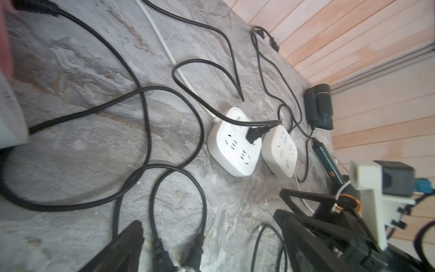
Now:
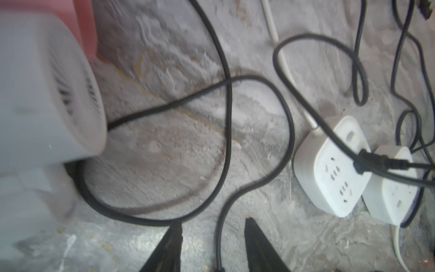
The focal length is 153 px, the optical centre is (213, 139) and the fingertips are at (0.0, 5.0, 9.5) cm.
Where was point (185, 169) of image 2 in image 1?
[113, 160]
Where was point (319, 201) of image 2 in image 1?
[229, 167]
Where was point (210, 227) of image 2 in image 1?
[145, 206]
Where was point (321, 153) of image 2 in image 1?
[220, 132]
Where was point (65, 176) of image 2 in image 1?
out of view
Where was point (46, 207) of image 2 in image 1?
out of view
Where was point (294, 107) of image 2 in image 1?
[199, 107]
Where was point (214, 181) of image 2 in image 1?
[141, 166]
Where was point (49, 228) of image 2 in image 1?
out of view
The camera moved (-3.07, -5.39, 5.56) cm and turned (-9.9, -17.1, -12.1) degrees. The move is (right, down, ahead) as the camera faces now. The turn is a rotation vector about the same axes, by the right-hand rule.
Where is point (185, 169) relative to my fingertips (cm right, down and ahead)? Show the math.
Same point in image 1: (113, 160)
Lens distortion: small
Without the rotation = (113, 160) rotated by (9.9, 17.1, 12.1) degrees = (169, 118)
Disparity in y = 118 - 169 = -51 px
Pixels from centre = 118 - 139 = -21 px
Depth = (focal length · move down - pixels from centre · move ahead) / disparity = (153 · (-5.39) - (-21) · 5.56) / (-51) = (-824.67 - (-116.76)) / (-51) = -707.91 / (-51) = 13.9 cm
Right of the camera = (x - centre x) · depth / focal length = (185 - 213) · 13.9 / 153 = -2.5 cm
Down from the camera = (y - centre y) · depth / focal length = (169 - 139) · 13.9 / 153 = 2.7 cm
Offset = (right, down, depth) - fingertips = (-2.5, 2.7, 13.9) - (0.0, 5.0, 9.5) = (-2.5, -2.3, 4.4) cm
Between the fingers? no
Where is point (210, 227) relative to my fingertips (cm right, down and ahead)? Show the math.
Same point in image 1: (145, 206)
Lens distortion: small
Without the rotation = (145, 206) rotated by (9.9, 17.1, 12.1) degrees = (188, 163)
Disparity in y = 163 - 227 = -64 px
Pixels from centre = 163 - 139 = 24 px
Depth = (focal length · move down - pixels from centre · move ahead) / disparity = (153 · (-5.39) - 24 · 5.56) / (-64) = (-824.67 - 133.44) / (-64) = -958.11 / (-64) = 15.0 cm
Right of the camera ≈ -0.3 cm
Down from the camera ≈ 8.2 cm
Offset = (right, down, depth) - fingertips = (-0.3, 8.2, 15.0) - (0.0, 5.0, 9.5) = (-0.3, 3.2, 5.5) cm
Between the fingers? no
